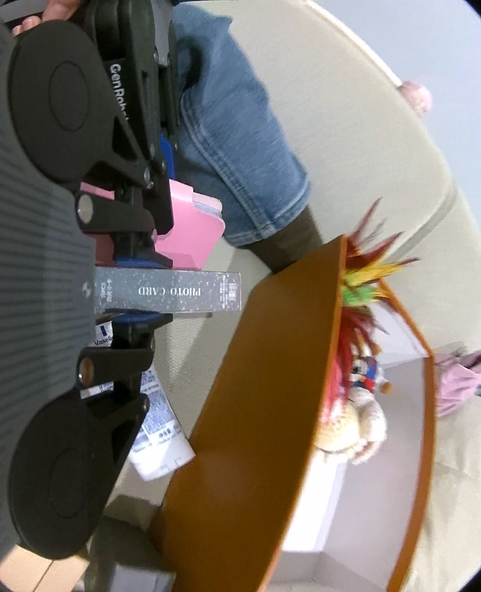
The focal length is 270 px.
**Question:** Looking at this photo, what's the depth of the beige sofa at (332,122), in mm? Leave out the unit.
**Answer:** 302

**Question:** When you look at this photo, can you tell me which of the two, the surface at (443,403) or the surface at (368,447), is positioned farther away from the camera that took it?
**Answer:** surface at (443,403)

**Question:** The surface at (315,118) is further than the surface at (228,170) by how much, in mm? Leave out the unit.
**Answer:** 58

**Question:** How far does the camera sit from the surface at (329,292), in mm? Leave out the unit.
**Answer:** 174

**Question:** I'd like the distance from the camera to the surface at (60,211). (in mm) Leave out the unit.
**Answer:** 47

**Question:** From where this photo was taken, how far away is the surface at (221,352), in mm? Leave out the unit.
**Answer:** 237

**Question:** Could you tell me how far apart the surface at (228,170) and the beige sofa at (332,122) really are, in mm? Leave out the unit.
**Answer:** 186

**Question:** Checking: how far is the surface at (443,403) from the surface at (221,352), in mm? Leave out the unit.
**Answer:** 424

